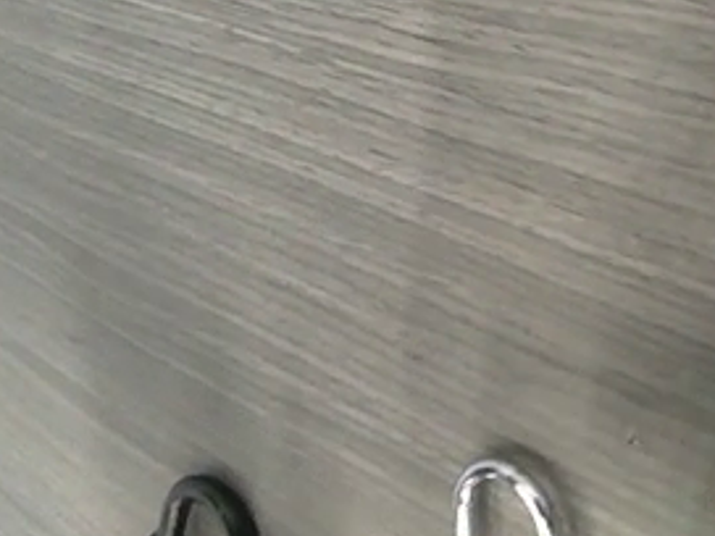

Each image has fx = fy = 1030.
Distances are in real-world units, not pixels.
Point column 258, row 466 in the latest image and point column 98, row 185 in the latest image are 3 inches apart.
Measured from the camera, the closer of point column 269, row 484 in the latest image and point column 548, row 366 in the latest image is point column 548, row 366 in the latest image.
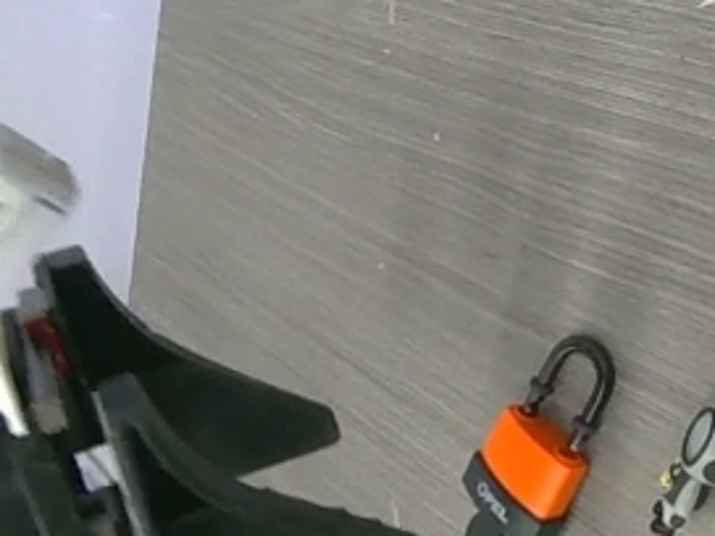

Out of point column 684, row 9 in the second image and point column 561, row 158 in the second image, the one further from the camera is point column 561, row 158 in the second image.
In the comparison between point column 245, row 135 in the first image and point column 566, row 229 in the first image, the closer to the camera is point column 566, row 229 in the first image.
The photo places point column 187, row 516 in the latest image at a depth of 11 inches.
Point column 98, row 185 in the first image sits 11 inches from the camera.
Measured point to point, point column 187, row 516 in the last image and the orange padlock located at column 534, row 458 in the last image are 8 inches apart.
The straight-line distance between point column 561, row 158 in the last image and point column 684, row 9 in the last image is 3 inches.
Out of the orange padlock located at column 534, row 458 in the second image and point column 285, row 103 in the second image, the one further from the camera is point column 285, row 103 in the second image.
